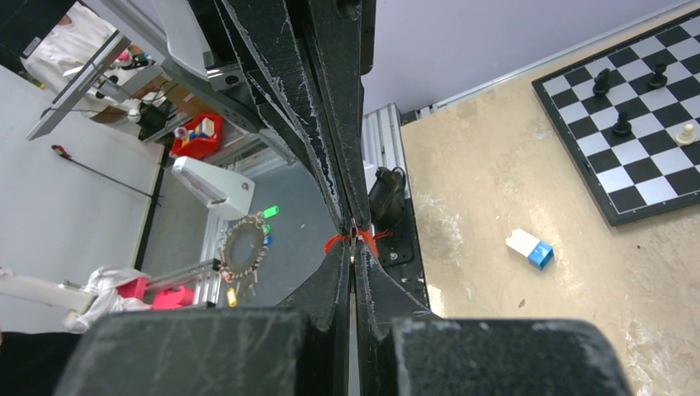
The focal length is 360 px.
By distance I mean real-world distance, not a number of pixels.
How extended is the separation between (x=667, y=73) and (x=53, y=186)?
9.289 feet

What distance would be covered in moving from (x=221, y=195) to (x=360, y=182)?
0.817 meters

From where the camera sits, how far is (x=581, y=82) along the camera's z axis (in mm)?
628

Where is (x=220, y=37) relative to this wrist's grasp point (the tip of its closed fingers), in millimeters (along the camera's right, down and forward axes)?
(-58, -99, 9)

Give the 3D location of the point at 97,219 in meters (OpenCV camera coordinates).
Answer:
(-1.698, 0.111, 2.328)

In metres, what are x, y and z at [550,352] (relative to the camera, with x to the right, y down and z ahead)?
(0.017, 0.013, 0.031)

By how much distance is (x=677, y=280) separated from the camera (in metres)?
0.457

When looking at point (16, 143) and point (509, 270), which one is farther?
point (16, 143)

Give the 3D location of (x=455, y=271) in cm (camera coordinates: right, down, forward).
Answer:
(16.8, 11.6, 60.9)

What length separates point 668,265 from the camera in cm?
46.9

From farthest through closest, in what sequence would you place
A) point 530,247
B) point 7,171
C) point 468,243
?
point 7,171
point 468,243
point 530,247

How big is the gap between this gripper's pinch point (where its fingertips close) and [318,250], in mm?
626

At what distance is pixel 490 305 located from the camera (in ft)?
1.822

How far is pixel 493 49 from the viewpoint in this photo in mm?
744

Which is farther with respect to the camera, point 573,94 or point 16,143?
point 16,143

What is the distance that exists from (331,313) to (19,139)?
2833 millimetres

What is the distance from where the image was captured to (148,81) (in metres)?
1.039

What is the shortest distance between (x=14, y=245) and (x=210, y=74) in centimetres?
248.4

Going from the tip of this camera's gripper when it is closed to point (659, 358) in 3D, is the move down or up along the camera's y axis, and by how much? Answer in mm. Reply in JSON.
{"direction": "down", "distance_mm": 164}

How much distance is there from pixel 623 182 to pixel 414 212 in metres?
0.335

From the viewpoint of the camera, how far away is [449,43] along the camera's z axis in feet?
2.408

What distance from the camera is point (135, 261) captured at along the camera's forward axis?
8.129 feet

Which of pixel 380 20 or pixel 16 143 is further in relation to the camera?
pixel 16 143

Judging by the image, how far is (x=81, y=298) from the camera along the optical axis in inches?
33.05

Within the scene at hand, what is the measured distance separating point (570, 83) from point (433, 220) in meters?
0.346

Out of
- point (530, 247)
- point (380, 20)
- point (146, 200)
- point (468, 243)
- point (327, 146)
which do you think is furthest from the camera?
point (146, 200)

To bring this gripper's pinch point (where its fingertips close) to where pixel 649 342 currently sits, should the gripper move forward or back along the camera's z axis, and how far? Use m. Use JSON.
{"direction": "forward", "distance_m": 0.296}
